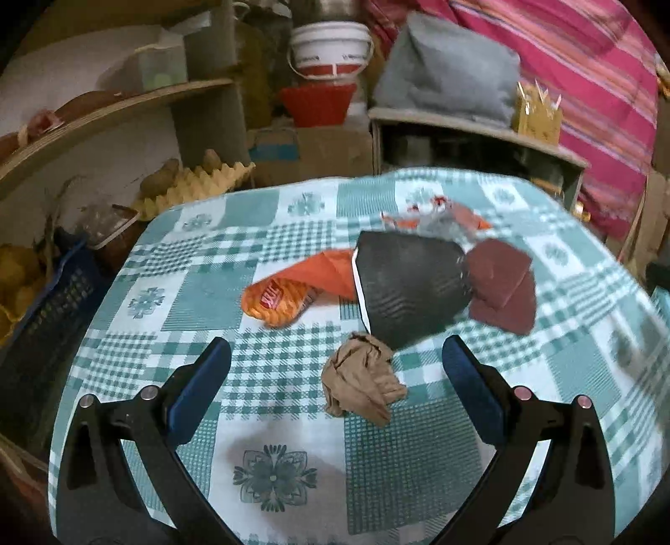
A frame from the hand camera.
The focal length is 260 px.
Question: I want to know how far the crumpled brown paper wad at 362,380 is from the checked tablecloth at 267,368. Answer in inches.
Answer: 3

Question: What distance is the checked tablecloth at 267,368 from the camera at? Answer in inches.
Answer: 6

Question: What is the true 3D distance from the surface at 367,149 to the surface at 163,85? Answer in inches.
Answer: 20

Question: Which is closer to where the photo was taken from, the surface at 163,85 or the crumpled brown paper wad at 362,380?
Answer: crumpled brown paper wad at 362,380

